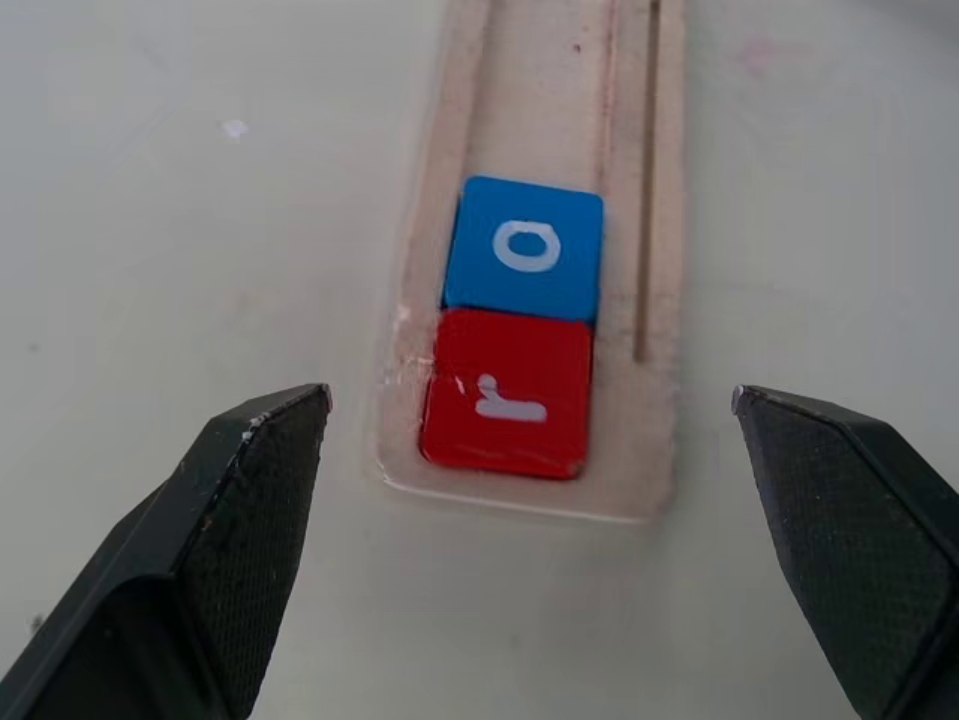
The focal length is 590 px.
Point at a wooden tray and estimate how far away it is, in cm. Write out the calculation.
Location: (660, 225)
Opposite edges: (403, 251), (681, 262)
Size in pixels = sqrt((681 - 403)^2 + (262 - 251)^2) = 278 px
Actual size: about 6.1 cm
Distance = focal length * actual size / size in pixels = 590 * 6.1 / 278 = 12.9 cm
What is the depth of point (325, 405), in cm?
10.1
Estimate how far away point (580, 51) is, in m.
0.15
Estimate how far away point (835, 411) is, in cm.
8.3
